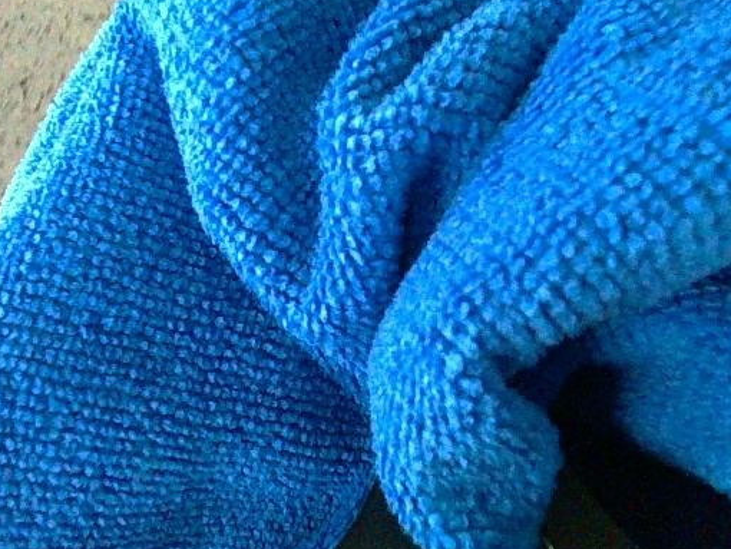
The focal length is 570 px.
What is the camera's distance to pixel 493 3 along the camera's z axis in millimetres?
64

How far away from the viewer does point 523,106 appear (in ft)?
0.205

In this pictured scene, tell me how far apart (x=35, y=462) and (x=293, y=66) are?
2.44 inches

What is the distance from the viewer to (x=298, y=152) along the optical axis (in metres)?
0.072

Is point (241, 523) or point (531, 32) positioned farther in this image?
point (241, 523)

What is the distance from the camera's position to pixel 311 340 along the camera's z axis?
0.236ft

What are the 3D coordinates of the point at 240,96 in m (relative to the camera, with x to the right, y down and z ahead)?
(-0.015, -0.022, 0.070)

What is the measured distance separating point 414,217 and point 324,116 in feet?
0.052

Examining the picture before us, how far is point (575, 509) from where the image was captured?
0.063 m

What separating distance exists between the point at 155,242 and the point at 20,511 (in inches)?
1.55

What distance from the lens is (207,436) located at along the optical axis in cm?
8.4

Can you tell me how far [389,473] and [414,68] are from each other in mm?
46

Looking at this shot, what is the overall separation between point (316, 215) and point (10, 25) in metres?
0.156

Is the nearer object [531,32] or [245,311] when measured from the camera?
[531,32]

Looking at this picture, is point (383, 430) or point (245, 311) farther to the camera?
point (245, 311)

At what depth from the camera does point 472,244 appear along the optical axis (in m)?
0.060

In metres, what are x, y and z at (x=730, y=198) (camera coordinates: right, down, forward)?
(0.035, -0.007, 0.052)

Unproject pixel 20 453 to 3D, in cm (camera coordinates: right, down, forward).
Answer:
(-4.5, 2.3, 7.7)

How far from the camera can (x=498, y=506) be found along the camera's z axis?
0.204 feet

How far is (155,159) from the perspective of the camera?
3.29 inches

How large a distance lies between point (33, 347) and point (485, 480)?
0.200 ft
